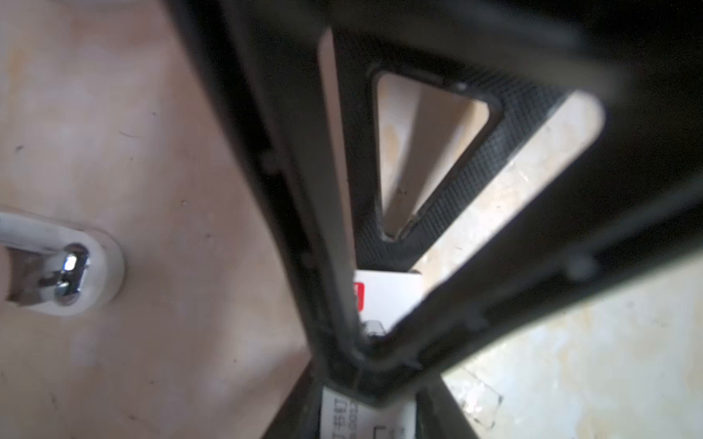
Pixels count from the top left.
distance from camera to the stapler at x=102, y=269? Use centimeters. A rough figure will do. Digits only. 10
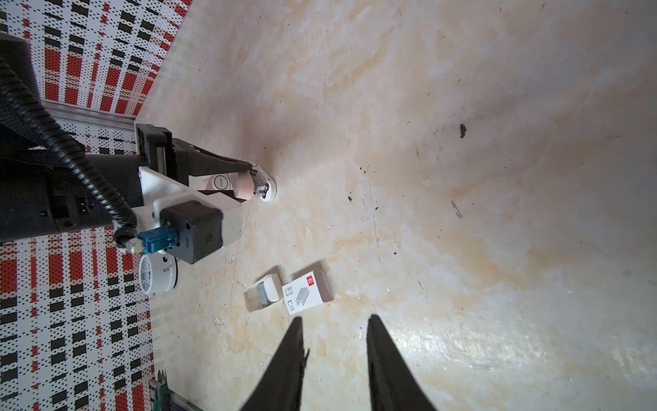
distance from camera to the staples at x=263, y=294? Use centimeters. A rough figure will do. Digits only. 30
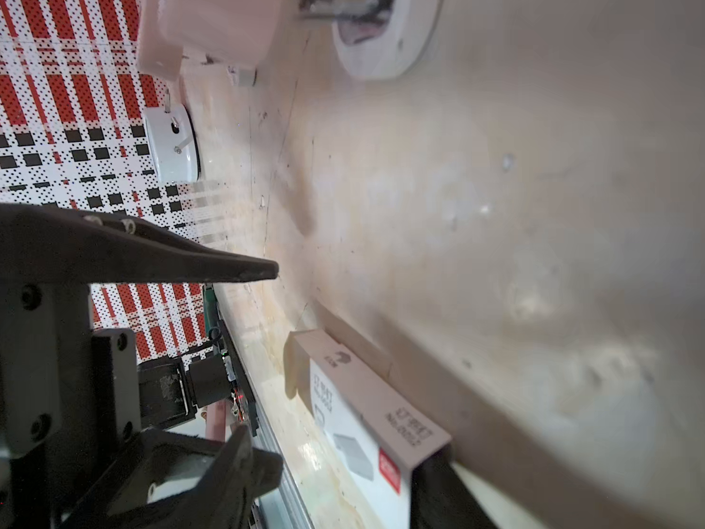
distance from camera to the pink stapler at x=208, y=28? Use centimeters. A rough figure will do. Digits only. 5
